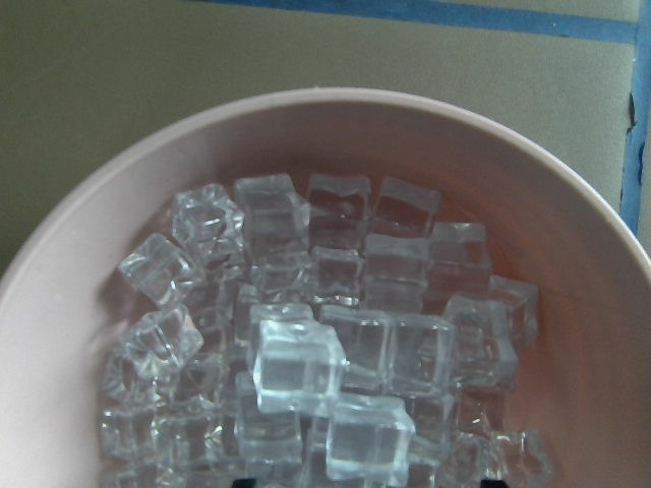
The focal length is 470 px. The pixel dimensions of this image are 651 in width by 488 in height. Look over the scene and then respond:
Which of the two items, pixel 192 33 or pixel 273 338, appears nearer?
pixel 273 338

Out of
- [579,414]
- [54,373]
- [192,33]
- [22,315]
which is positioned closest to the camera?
[22,315]

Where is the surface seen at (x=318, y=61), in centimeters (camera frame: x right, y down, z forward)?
(-0.4, -8.3, 21.4)

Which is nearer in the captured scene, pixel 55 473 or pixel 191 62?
pixel 55 473

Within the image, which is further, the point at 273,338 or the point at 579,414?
the point at 579,414

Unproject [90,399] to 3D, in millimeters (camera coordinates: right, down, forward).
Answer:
(-85, 56, 168)

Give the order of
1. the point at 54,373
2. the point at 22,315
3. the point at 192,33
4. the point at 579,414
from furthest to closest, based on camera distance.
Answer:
the point at 192,33 > the point at 579,414 > the point at 54,373 > the point at 22,315

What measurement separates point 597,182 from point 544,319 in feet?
0.294

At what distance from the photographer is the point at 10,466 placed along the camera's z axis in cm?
13.5

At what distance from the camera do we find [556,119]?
223 mm

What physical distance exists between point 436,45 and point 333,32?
0.048 metres

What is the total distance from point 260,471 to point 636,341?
0.429 ft

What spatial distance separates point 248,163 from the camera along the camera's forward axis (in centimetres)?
15.5

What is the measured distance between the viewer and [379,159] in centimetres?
15.9

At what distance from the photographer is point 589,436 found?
0.543ft

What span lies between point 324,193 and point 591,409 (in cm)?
12.1

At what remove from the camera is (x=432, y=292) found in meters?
0.171

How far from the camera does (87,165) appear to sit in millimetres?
211

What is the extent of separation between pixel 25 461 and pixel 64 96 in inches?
5.90

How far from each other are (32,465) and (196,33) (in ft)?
0.585

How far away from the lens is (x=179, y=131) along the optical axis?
119 mm

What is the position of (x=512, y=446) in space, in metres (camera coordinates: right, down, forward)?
(0.071, 0.079, 0.181)

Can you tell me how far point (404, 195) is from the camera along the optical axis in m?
0.174
